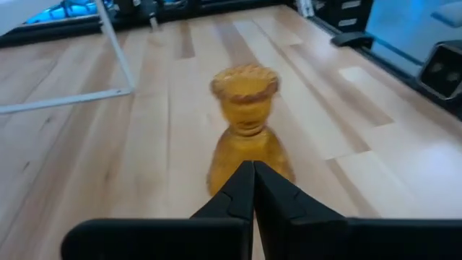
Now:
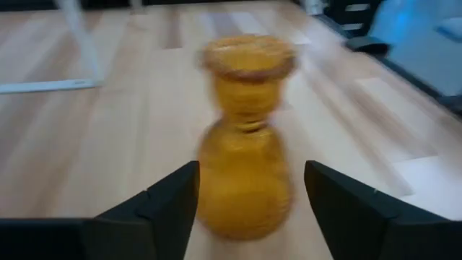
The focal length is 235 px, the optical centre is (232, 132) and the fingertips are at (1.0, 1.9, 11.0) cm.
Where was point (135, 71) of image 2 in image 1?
[159, 79]
